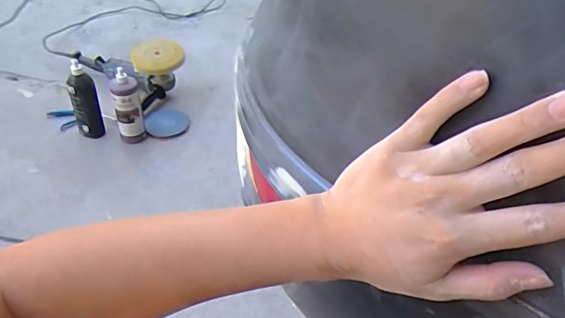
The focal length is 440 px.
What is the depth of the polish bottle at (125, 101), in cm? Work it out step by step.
Edges: (119, 67), (136, 143)
Physical size ~ 23.9 cm
Size in the image = sqrt((136 - 119)**2 + (143 - 67)**2) = 78 px
Distance = focal length * physical size / size in the image = 440 * 23.9 / 78 = 134.8 cm
